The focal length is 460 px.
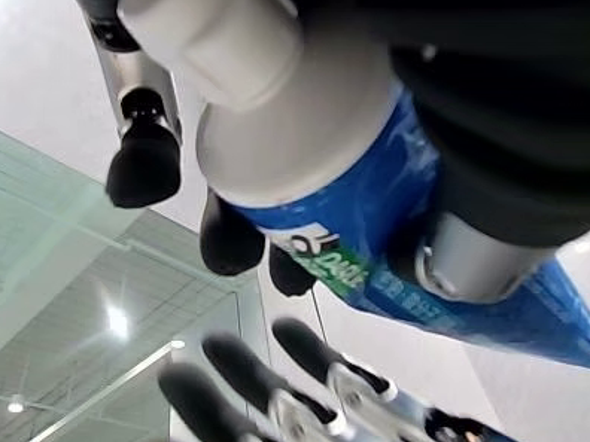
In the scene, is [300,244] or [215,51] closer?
[215,51]

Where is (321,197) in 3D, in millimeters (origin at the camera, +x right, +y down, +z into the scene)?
(5, -5, 98)

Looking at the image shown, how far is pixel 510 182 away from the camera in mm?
62

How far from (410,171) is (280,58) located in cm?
3.7

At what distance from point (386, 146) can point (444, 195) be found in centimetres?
1.5

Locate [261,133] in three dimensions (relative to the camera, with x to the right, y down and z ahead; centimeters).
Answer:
(-0.7, -1.7, 9.1)

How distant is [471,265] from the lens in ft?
0.32

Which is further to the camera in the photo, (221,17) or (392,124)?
(392,124)

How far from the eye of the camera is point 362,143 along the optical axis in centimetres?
8.6

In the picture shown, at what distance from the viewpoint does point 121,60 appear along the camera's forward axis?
0.439 feet

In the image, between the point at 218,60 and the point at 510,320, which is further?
the point at 510,320

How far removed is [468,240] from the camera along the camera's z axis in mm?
91

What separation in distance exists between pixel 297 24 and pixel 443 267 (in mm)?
60

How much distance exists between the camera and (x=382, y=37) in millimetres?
61

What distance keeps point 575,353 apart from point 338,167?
0.11 metres

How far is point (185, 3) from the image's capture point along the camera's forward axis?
0.213 ft

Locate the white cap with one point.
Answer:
[222,27]

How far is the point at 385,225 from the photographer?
108 mm
